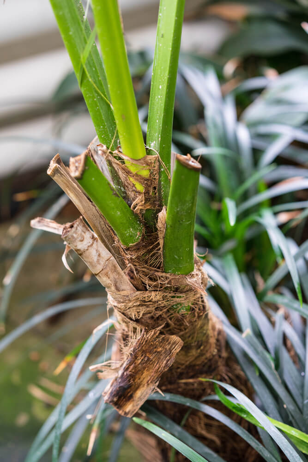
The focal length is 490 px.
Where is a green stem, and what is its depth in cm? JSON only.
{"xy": [181, 216], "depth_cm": 39.1}
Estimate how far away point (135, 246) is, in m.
0.428
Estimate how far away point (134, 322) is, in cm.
45.3
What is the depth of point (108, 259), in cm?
41.2
